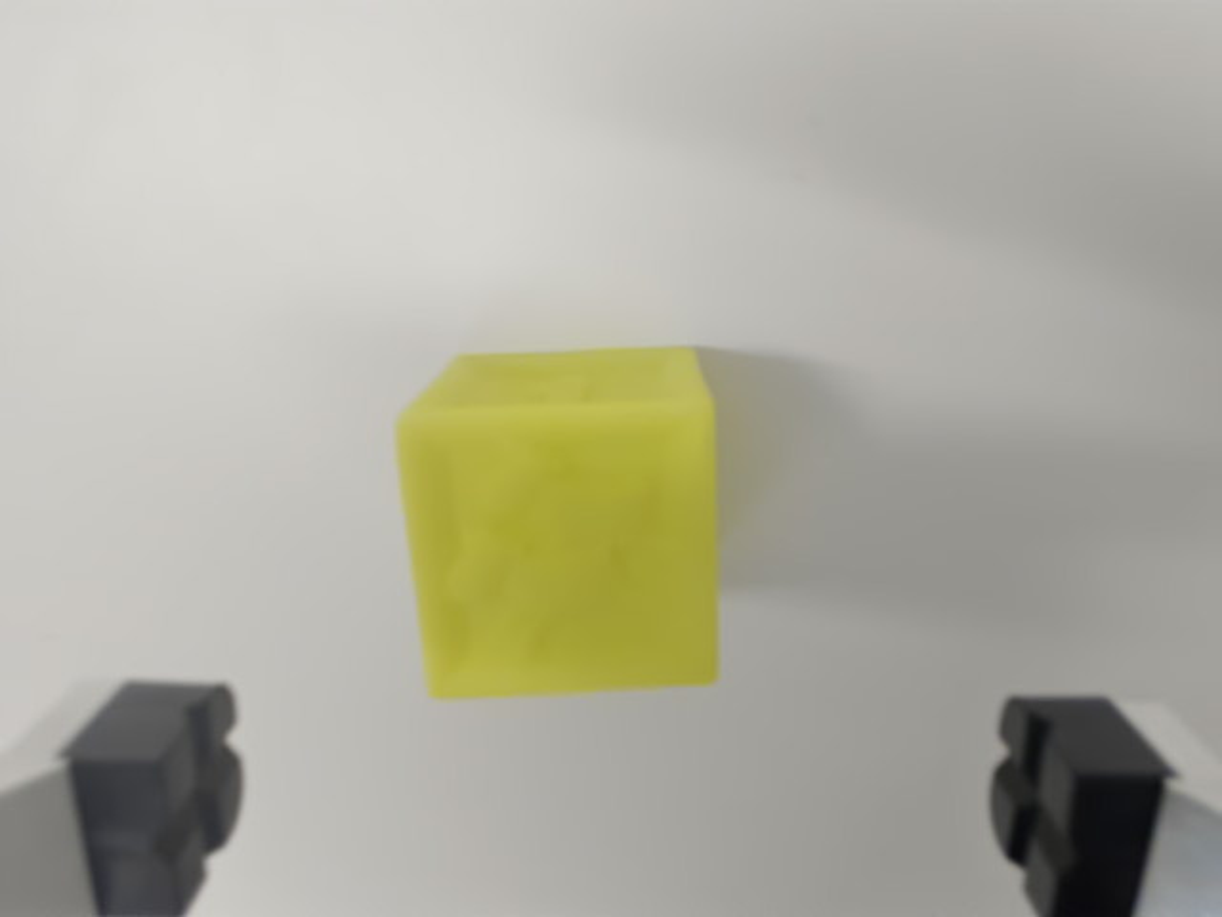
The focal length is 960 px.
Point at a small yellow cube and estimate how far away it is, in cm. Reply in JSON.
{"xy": [558, 472], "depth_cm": 16.3}
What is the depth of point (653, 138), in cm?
20.2
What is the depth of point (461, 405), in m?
0.16
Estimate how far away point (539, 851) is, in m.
0.25
